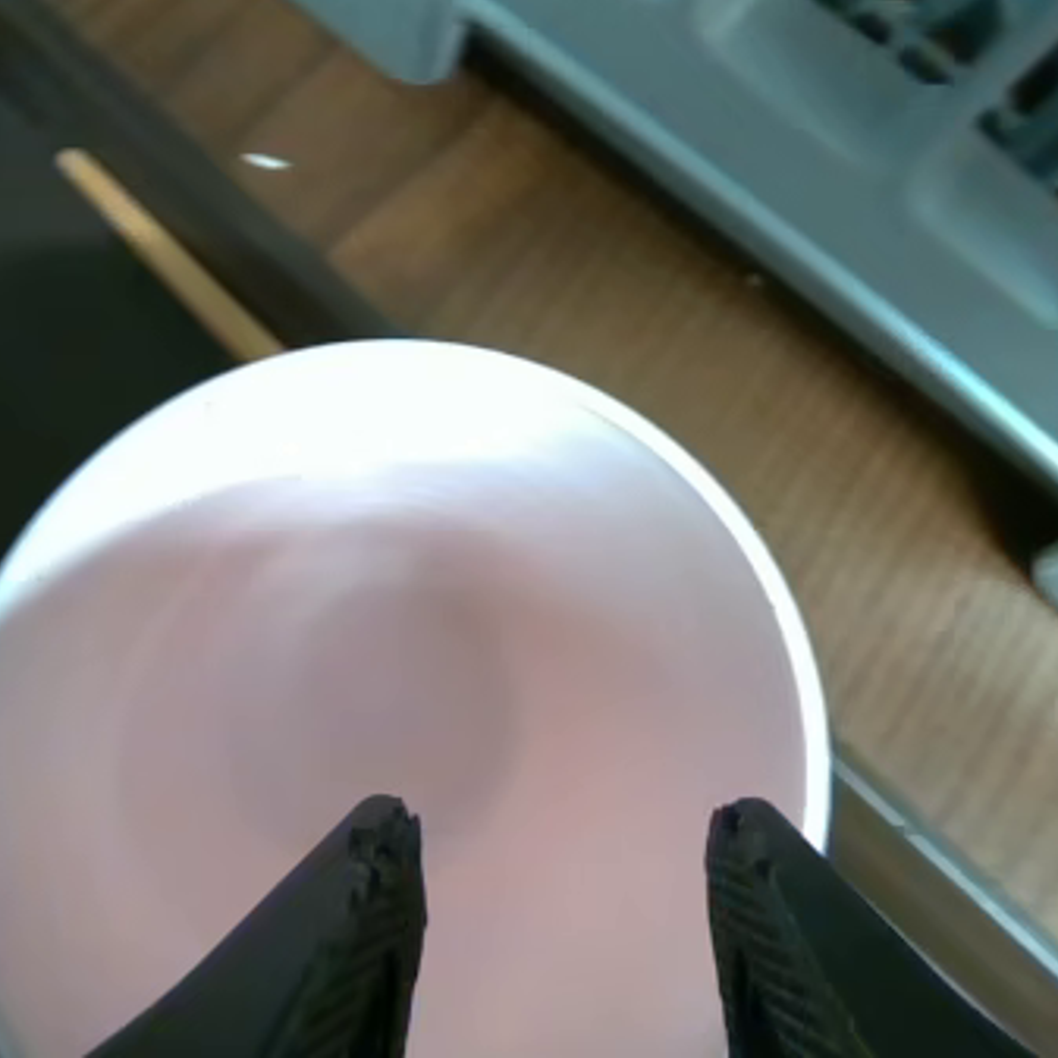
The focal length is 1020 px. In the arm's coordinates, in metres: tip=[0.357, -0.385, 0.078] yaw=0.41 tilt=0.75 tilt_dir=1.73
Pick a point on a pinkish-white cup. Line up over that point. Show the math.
Pinkish-white cup: pixel (397, 582)
Going straight down, the gripper lands at: (459, 820)
Gap right in the image: about -0.013 m
Gap up in the image: about 0.034 m
Image right, in the arm's axes = (cos(yaw), sin(yaw)) = (cos(0.41), sin(0.41)) = (0.917, 0.399)
Image up, in the arm's axes = (-sin(yaw), cos(yaw)) = (-0.399, 0.917)
Move = gap right * image right + gap up * image up = -0.013 * (0.917, 0.399) + 0.034 * (-0.399, 0.917) = (-0.025, 0.026) m
New position = tip + move = (0.357, -0.385) + (-0.025, 0.026) = (0.332, -0.359) m
Length of the move = sqrt((-0.025)^2 + 0.026^2) = 0.036 m
Lined up before moving (within 0.02 m)? 0.036 >= 0.02, so no
